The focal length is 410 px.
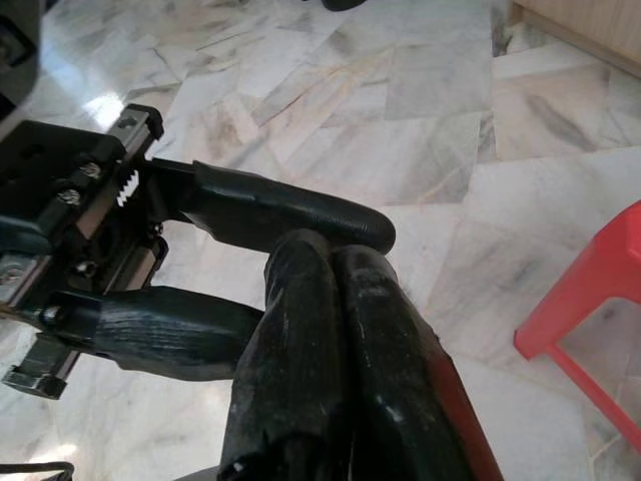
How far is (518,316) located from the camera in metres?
0.85

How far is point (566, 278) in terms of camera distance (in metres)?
0.54

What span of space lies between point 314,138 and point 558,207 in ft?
2.42

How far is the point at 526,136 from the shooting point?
1072 millimetres

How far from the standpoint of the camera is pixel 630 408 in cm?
71.1

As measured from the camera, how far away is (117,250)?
0.414 ft

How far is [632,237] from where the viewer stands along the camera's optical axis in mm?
422

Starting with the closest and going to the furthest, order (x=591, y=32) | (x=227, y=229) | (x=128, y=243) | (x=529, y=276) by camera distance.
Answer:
(x=128, y=243) → (x=227, y=229) → (x=529, y=276) → (x=591, y=32)

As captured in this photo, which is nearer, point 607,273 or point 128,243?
point 128,243

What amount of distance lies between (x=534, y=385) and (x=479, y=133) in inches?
26.53

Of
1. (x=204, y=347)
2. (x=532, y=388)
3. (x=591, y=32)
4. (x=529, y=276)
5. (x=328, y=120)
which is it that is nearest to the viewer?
(x=204, y=347)

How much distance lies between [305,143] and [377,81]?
0.34 m

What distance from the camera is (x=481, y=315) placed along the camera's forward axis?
2.866 feet

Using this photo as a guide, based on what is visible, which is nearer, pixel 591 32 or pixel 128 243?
pixel 128 243

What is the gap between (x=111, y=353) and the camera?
10.6 centimetres

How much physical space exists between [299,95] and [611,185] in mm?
1009

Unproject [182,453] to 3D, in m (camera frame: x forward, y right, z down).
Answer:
(0.896, -0.299, 0.484)

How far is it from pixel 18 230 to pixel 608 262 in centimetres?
51.6

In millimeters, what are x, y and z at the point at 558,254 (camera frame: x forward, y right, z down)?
(890, 536, 40)

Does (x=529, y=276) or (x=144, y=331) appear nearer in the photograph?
(x=144, y=331)

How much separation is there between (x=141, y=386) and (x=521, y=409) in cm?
87.7

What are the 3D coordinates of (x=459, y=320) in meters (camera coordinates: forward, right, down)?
(0.882, 0.311, 0.185)

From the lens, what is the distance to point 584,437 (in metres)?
0.71
